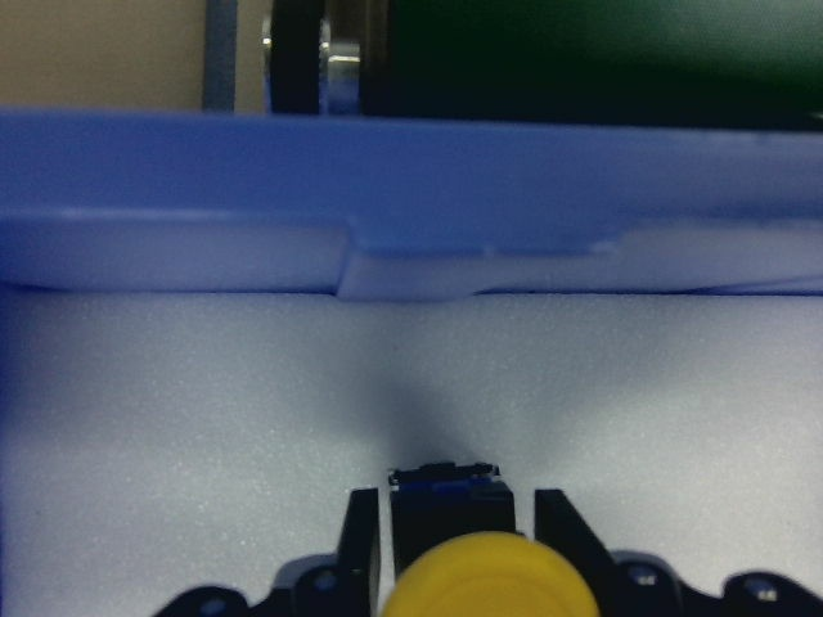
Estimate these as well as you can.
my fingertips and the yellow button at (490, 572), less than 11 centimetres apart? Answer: yes
